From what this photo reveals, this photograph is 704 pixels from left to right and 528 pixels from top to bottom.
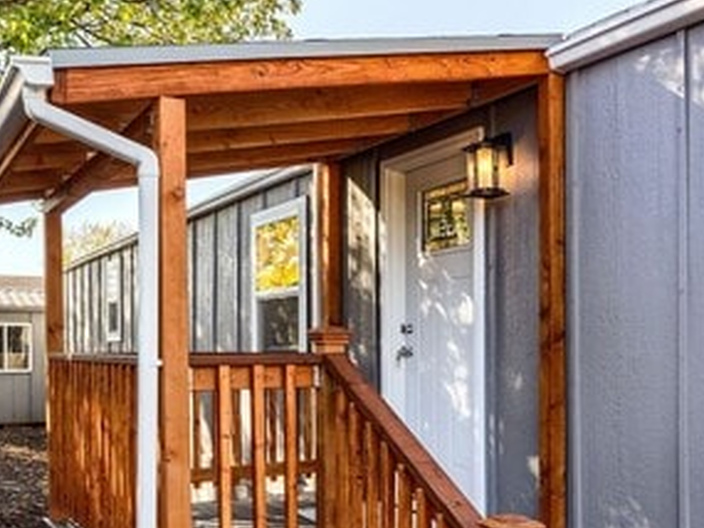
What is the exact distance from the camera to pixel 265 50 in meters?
3.13

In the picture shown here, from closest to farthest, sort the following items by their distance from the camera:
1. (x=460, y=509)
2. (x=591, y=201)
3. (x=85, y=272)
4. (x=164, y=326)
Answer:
(x=460, y=509)
(x=164, y=326)
(x=591, y=201)
(x=85, y=272)

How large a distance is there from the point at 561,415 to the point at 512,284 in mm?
649

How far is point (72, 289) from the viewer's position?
1475 centimetres

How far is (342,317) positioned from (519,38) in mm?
2101

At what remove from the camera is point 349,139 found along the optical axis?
4592 mm

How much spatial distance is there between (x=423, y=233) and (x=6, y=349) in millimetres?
12375

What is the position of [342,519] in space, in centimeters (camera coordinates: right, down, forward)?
(-3, 94, 305)

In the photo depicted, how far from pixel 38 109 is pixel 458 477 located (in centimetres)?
250

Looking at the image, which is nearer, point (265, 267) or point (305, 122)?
point (305, 122)

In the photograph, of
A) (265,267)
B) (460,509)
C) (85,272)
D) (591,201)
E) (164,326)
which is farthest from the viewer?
(85,272)

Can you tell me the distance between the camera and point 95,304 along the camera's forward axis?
1266cm

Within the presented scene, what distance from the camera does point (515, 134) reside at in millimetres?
3883

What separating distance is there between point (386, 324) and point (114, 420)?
1.63m

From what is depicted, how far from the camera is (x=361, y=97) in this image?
3.68m

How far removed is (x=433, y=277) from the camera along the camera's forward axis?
4467 mm

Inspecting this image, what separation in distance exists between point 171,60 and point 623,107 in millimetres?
1748

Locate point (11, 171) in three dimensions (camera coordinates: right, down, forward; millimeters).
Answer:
(-1565, -412, 4161)

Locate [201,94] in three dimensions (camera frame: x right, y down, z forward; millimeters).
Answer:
(-513, -576, 3092)

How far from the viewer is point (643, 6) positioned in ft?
10.8

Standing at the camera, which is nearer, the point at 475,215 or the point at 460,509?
the point at 460,509

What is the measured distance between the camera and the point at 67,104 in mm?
2898
